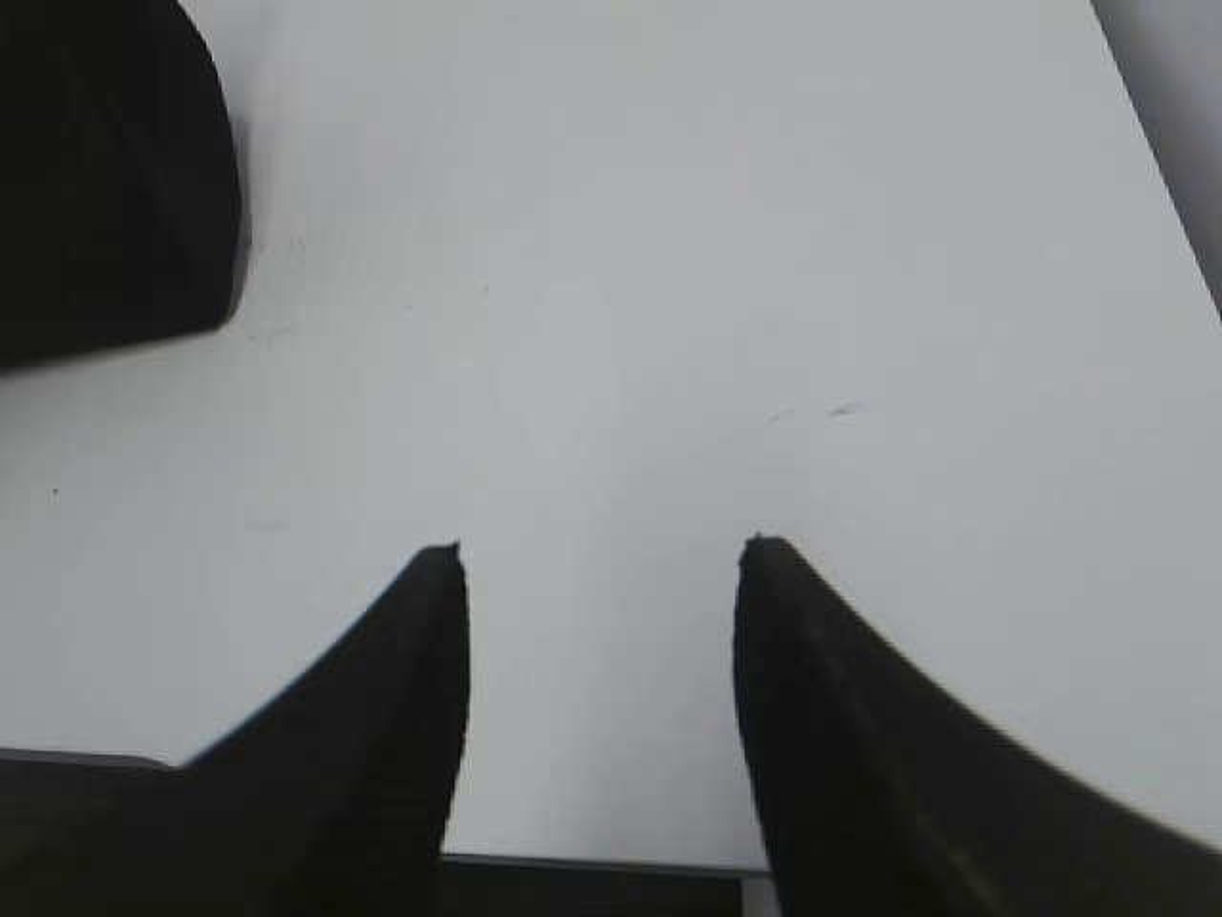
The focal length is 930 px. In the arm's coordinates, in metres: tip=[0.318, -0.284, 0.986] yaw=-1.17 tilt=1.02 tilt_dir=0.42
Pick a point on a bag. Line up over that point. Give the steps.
Bag: pixel (105, 182)
Going straight down, the gripper lands at: (608, 874)
Error right in the picture ≈ -0.181 m
Error up in the picture ≈ 0.221 m
Picture right, in the arm's axes = (cos(yaw), sin(yaw)) = (cos(-1.17), sin(-1.17)) = (0.390, -0.921)
Picture up, in the arm's axes = (-sin(yaw), cos(yaw)) = (0.921, 0.390)
Move = error right × picture right + error up × picture up = -0.181 × (0.390, -0.921) + 0.221 × (0.921, 0.390) = (0.133, 0.253) m
Target = tip + move = (0.318, -0.284) + (0.133, 0.253) = (0.451, -0.031) m
Length of the move = √(0.133² + 0.253²) = 0.286 m
Lined up before moving (within 0.02 m)? 0.286 ≥ 0.02, so no
